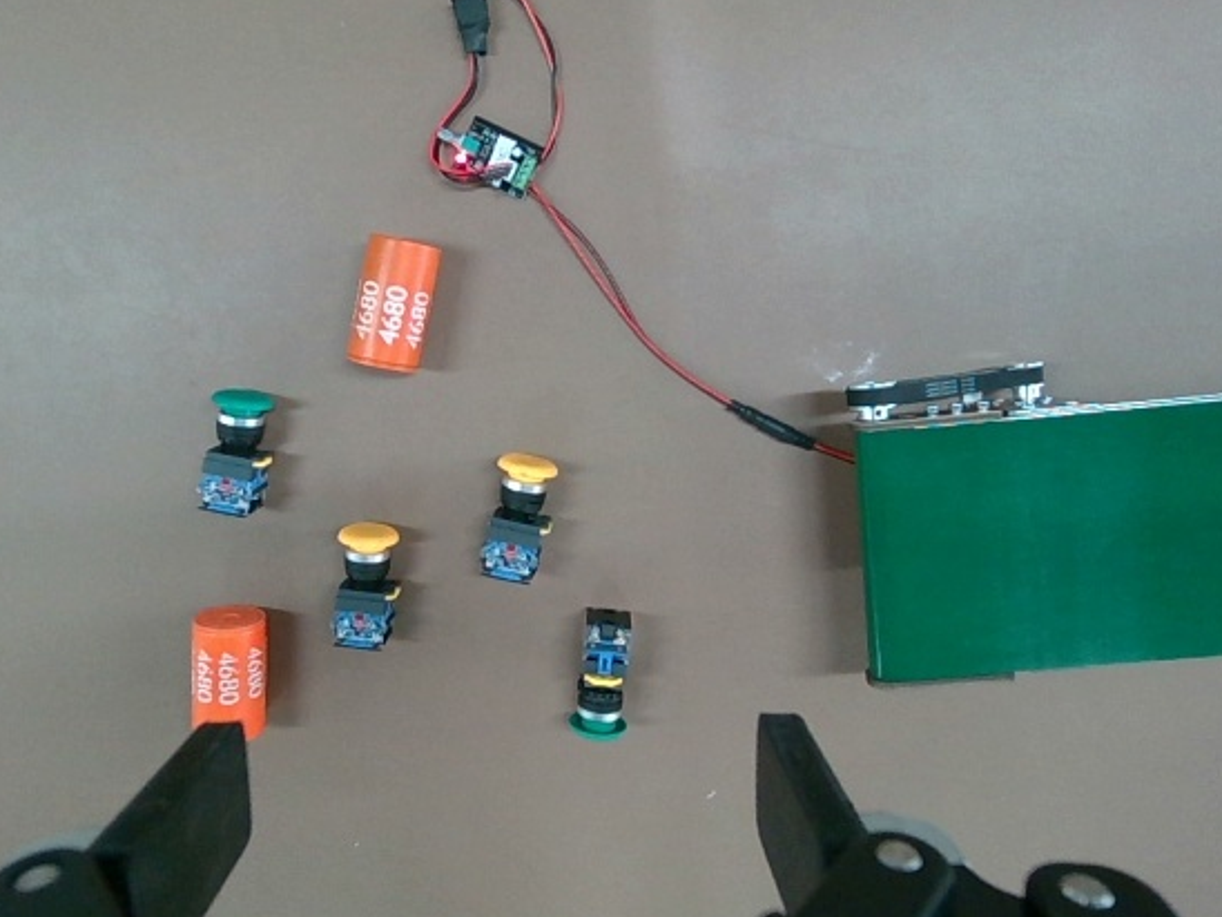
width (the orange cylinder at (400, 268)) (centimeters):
4.3
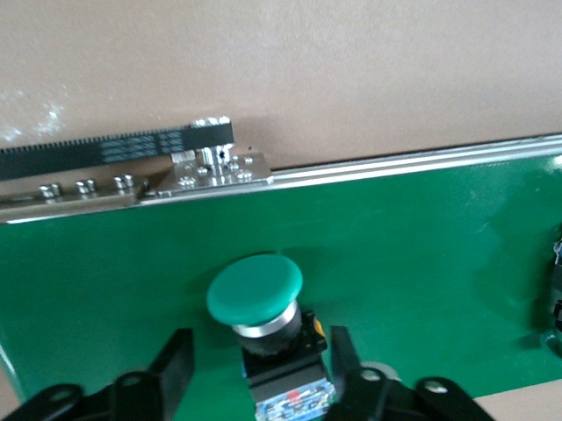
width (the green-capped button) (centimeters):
3.9
